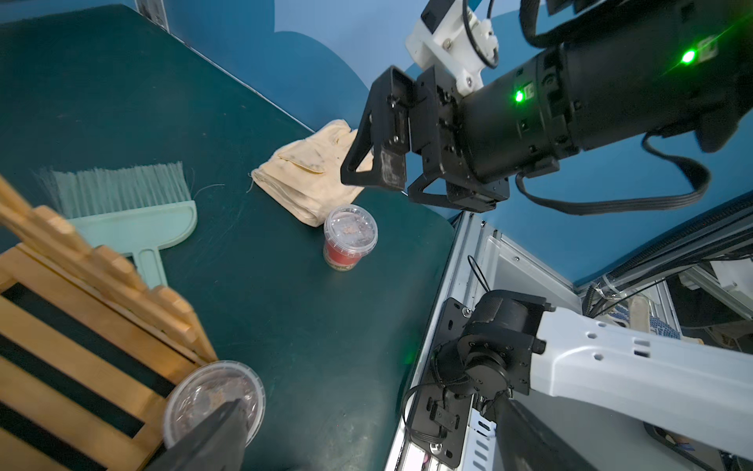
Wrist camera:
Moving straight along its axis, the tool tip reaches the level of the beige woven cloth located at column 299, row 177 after 34.5 centimetres.
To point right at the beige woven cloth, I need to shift 10.9 centimetres left and 0.5 centimetres up.
